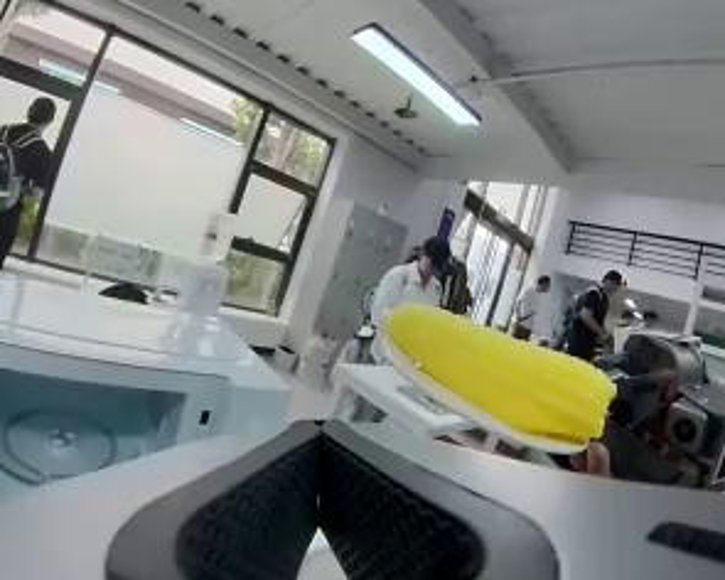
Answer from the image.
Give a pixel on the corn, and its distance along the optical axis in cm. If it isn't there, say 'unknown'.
(500, 369), 24 cm
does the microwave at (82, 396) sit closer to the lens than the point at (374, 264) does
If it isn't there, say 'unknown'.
yes
